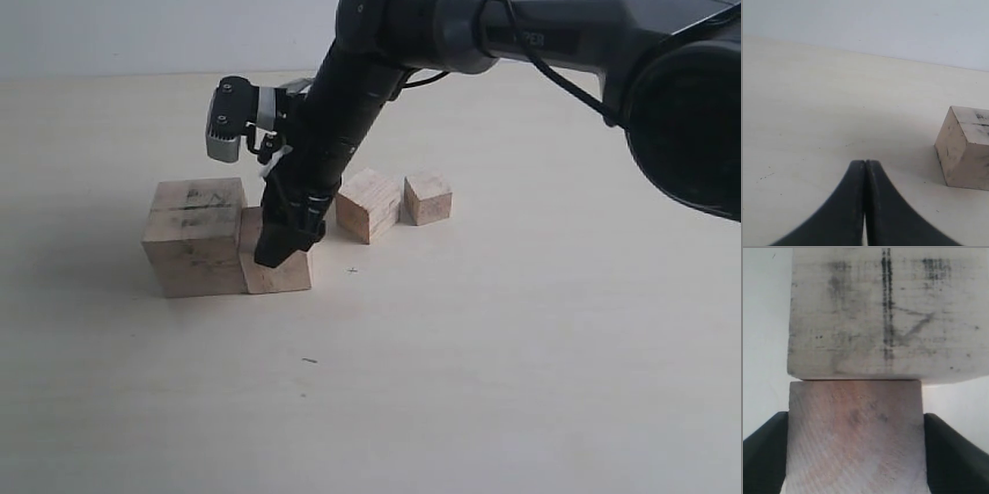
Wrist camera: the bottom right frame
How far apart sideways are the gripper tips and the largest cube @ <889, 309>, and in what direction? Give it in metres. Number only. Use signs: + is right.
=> +0.014
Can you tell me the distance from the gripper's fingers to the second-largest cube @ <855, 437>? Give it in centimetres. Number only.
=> 2.1
